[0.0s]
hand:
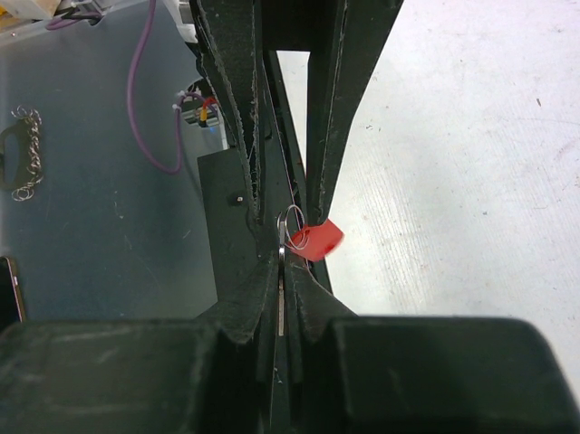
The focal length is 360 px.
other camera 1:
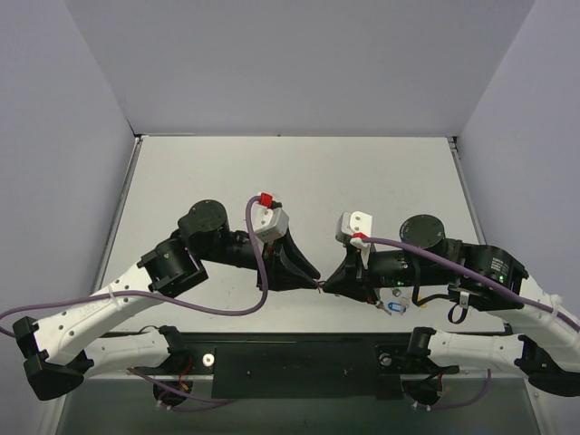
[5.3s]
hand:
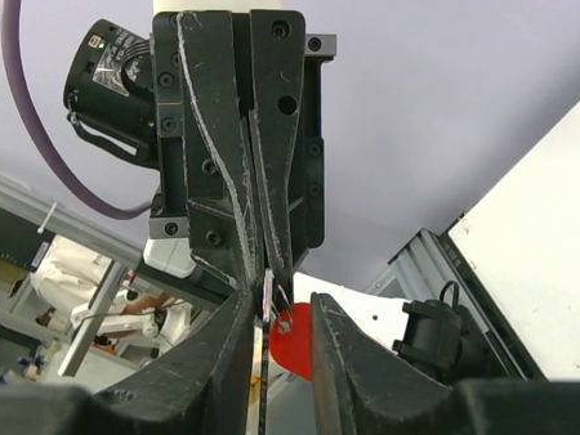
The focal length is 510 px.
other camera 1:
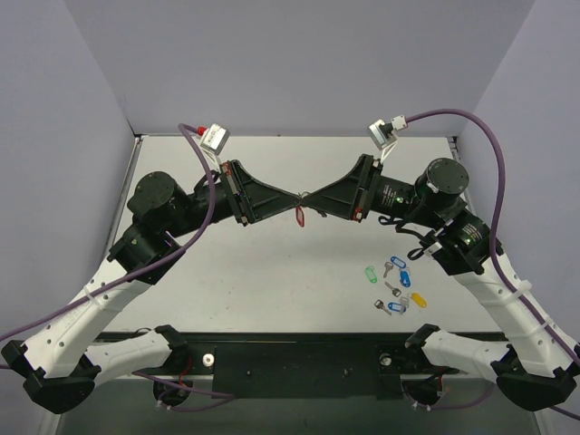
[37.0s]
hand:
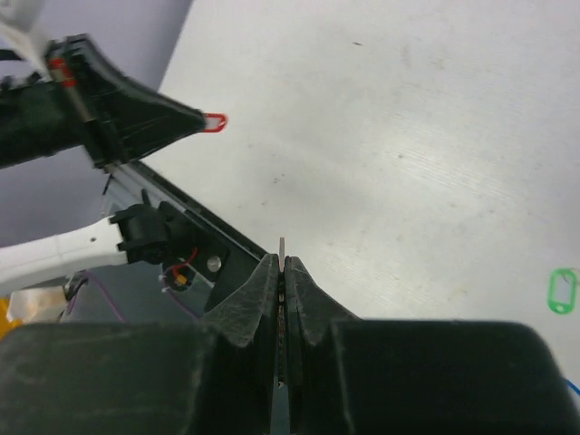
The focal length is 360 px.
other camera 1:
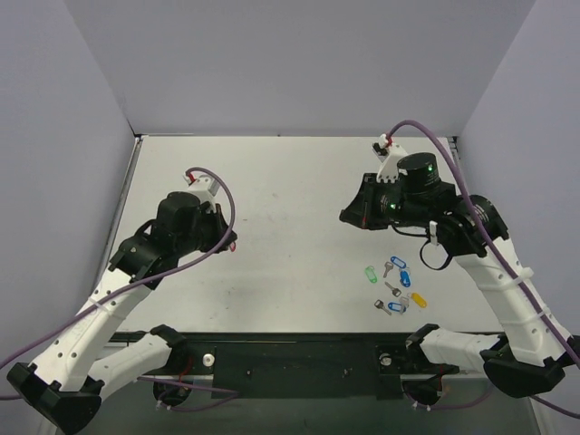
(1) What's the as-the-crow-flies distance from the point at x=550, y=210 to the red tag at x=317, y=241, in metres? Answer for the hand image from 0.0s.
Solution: 0.449
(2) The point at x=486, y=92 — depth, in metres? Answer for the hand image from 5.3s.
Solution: 0.759
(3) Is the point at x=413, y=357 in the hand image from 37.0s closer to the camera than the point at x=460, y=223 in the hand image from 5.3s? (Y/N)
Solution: Y
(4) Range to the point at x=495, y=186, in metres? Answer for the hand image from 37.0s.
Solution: 0.420
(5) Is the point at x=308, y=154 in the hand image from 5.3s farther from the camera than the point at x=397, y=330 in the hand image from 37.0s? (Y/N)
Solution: Y
